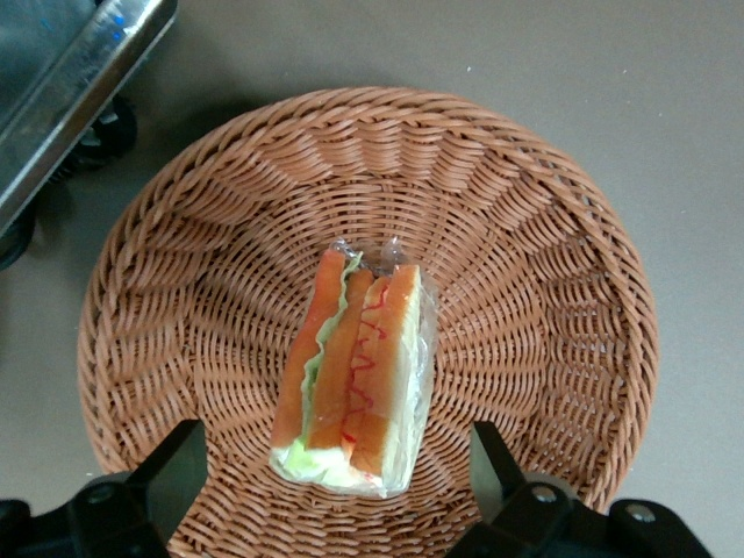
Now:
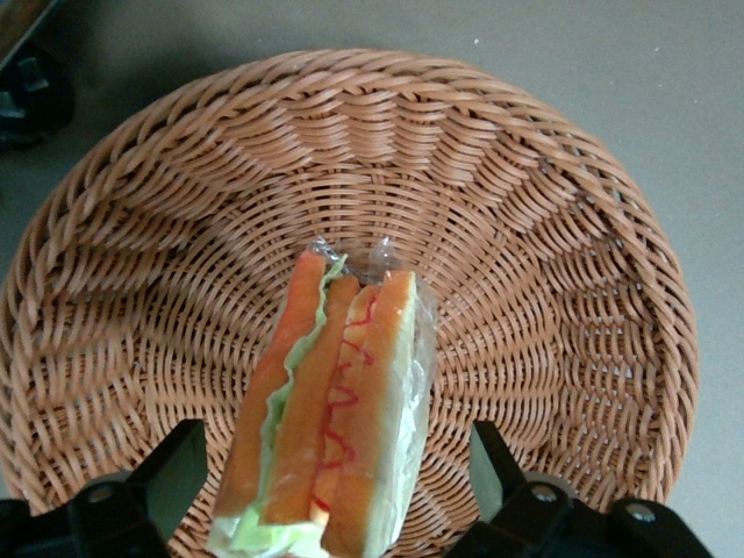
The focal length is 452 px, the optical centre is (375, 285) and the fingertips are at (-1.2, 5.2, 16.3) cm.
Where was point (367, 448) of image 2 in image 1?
[382, 398]
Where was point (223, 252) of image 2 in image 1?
[259, 252]
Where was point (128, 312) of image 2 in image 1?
[180, 302]
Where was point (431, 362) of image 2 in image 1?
[434, 340]
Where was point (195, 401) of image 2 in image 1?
[236, 378]
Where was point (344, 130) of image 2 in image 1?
[359, 150]
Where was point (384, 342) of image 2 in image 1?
[394, 321]
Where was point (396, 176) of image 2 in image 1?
[403, 185]
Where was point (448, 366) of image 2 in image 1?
[449, 345]
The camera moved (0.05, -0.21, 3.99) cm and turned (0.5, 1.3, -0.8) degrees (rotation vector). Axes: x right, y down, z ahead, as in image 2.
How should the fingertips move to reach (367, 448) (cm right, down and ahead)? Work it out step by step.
Match in image 1: (382, 398)
Lens distortion: small
Corrected for the turn = (382, 398) rotated by (-0.5, -1.3, 0.8) degrees = (370, 402)
Disparity in y = 402 - 448 = -46 px
Pixels from centre = 402 - 285 = 117 px
Depth = (focal length * move down - pixels from centre * move ahead) / disparity = (452 * (-0.21) - 117 * 3.99) / (-46) = (-94.92 - 466.83) / (-46) = -561.75 / (-46) = 12.2 cm
Right of the camera = (x - centre x) * depth / focal length = (367 - 375) * 12.2 / 452 = -0.2 cm
Down from the camera = (y - centre y) * depth / focal length = (448 - 285) * 12.2 / 452 = 4.4 cm
From the fingertips = (right, down, depth) - fingertips = (-0.2, 4.4, 12.2) - (-1.2, 5.2, 16.3) = (1.0, -0.8, -4.1) cm
Between the fingers? maybe
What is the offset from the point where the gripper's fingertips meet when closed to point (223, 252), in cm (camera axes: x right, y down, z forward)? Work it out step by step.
Match in image 1: (259, 252)
Lens distortion: small
Corrected for the turn = (259, 252) rotated by (-0.5, -1.3, 0.8) degrees = (249, 254)
Disparity in x = 249 - 223 = 26 px
Pixels from centre = 249 - 375 = -126 px
Depth = (focal length * move right - pixels from centre * move ahead) / disparity = (452 * 0.05 - (-126) * 3.99) / 26 = (22.6 - (-502.74)) / 26 = 525.34 / 26 = 20.2 cm
Right of the camera = (x - centre x) * depth / focal length = (223 - 375) * 20.2 / 452 = -6.8 cm
Down from the camera = (y - centre y) * depth / focal length = (252 - 285) * 20.2 / 452 = -1.5 cm
From the fingertips = (right, down, depth) - fingertips = (-6.8, -1.5, 20.2) - (-1.2, 5.2, 16.3) = (-5.6, -6.7, 3.9) cm
Between the fingers? no
